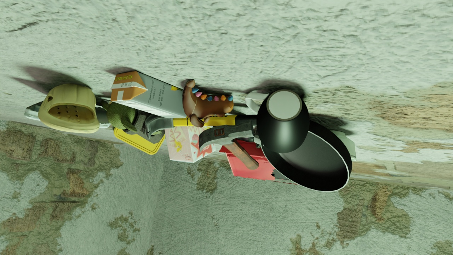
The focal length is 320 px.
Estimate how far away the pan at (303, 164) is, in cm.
74.3
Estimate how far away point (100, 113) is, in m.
0.811
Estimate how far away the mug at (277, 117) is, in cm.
51.7
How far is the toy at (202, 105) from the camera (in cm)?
56.6
